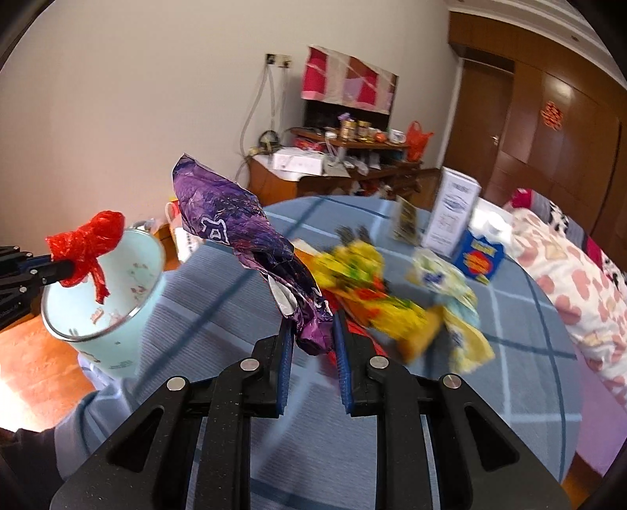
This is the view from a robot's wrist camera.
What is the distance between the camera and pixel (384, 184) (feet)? Estimated at 5.9 feet.
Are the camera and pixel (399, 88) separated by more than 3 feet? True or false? true
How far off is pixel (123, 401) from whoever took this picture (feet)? It's 0.4 feet away.
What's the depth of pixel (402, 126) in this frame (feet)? It's roughly 7.7 feet from the lens.
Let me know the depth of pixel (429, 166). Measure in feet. I'd estimate 10.8 feet.
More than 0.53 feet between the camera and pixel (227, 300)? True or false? true
